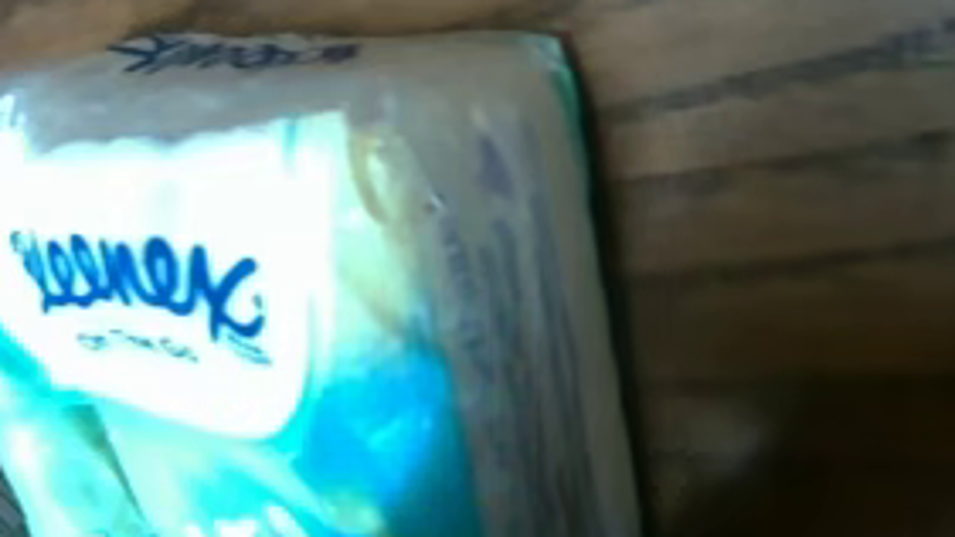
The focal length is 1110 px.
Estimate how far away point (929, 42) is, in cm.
6.8
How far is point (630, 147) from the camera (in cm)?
8.2
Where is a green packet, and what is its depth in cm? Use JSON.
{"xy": [249, 232], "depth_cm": 6.8}
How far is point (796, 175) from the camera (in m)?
0.076
